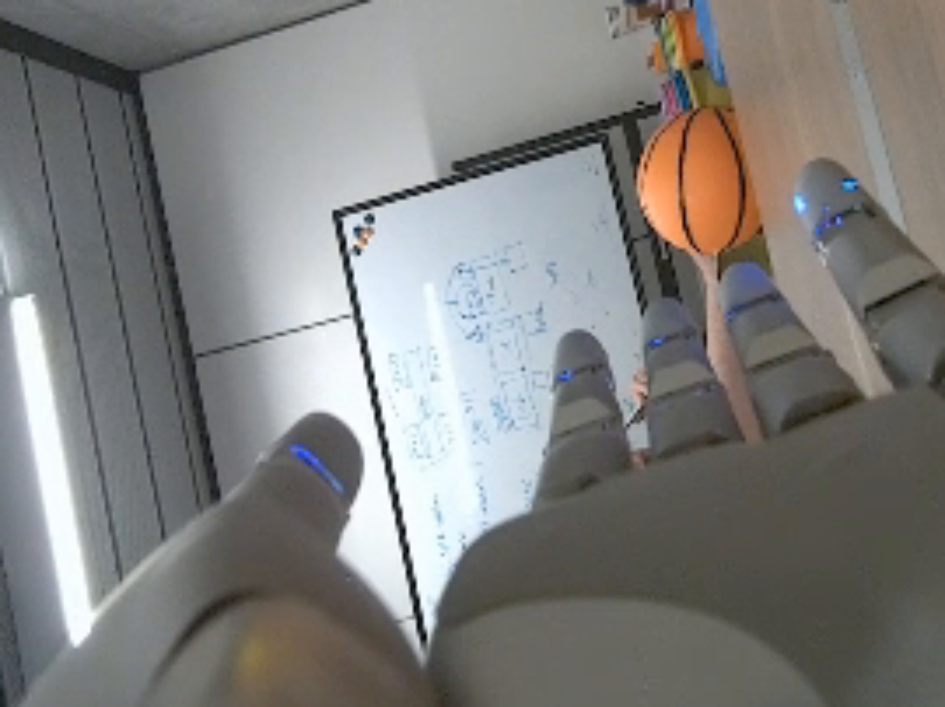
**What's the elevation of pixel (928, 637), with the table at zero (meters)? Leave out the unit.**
0.081

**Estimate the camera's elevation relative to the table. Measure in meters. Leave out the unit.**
0.097

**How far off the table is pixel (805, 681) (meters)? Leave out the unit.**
0.091

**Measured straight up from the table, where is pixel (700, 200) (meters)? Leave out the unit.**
0.027

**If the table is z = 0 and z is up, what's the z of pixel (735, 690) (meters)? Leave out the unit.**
0.096

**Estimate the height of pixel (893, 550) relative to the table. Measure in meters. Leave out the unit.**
0.082

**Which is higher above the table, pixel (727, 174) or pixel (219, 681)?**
pixel (219, 681)

